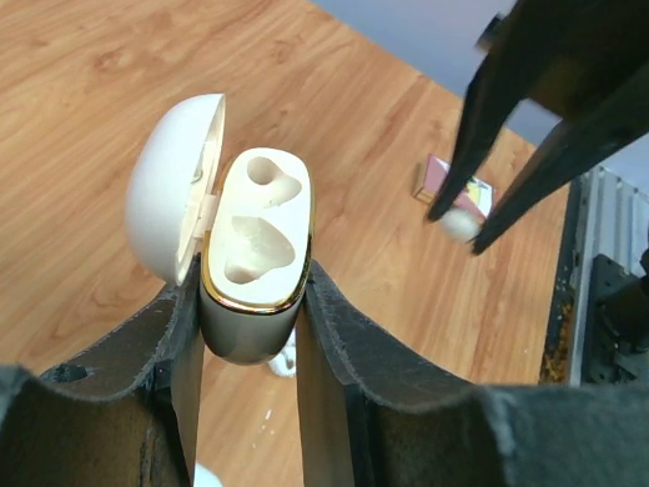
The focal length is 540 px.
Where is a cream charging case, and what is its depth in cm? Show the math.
Pixel: (242, 222)
Edges: (154, 128), (297, 306)
Apparent span = sqrt((297 - 154)^2 + (306 - 128)^2) = 228 px
Actual span ≈ 4.7 cm
Distance from the camera = focal length * actual span / apparent span = 540 * 4.7 / 228 = 11.1 cm
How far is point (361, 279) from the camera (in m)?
0.527
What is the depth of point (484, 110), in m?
0.219
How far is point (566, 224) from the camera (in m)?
0.707
